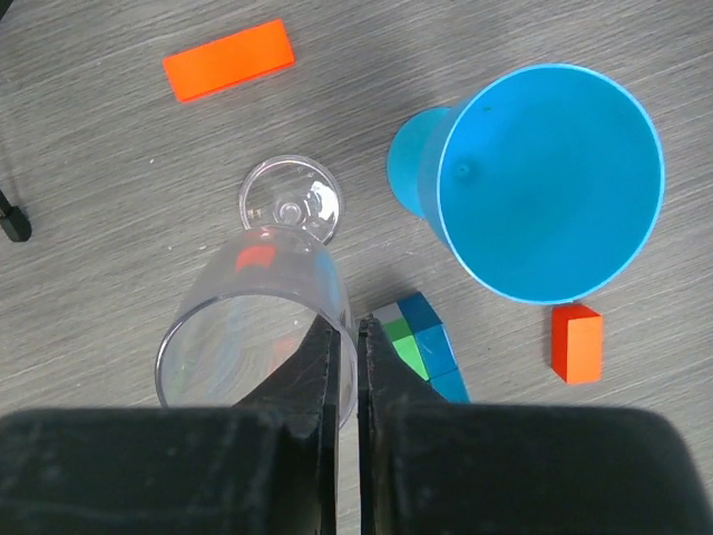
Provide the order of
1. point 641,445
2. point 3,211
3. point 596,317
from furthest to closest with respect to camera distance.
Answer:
1. point 596,317
2. point 3,211
3. point 641,445

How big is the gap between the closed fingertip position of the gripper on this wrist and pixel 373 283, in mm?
195

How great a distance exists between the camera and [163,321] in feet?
1.109

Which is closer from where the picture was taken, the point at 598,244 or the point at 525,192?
the point at 598,244

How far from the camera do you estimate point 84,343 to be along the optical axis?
337mm

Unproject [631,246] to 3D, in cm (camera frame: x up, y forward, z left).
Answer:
(0.8, 17.8, -10.2)

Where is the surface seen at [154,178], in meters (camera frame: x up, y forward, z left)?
(0.058, 0.315, 0.132)

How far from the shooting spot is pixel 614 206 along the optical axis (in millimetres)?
189

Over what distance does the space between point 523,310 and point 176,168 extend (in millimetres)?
264

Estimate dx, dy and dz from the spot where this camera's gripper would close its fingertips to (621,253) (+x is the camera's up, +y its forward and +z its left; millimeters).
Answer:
(23, 30, -102)

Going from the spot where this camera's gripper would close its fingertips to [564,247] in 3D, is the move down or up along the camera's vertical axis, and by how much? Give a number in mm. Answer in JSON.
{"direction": "up", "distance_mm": 26}

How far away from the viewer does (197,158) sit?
0.314m

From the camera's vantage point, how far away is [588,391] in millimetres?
379

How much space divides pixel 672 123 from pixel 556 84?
0.717 ft

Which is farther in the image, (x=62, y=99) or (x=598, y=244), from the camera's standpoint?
(x=62, y=99)

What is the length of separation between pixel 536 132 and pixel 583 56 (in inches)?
5.32

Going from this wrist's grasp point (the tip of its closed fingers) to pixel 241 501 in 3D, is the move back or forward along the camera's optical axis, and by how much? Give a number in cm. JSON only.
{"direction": "back", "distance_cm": 11.7}

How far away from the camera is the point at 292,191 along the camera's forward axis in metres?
0.324

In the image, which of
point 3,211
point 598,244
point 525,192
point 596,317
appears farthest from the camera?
point 596,317

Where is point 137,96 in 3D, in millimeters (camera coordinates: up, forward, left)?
(107, 302, 137)

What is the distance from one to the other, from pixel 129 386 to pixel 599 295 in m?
0.353

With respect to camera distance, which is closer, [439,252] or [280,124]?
[280,124]

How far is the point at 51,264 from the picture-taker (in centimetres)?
32.2

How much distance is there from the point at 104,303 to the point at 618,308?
375mm

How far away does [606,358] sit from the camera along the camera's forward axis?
14.68 inches

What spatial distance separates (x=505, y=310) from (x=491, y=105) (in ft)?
0.581

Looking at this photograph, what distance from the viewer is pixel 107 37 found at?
293 millimetres
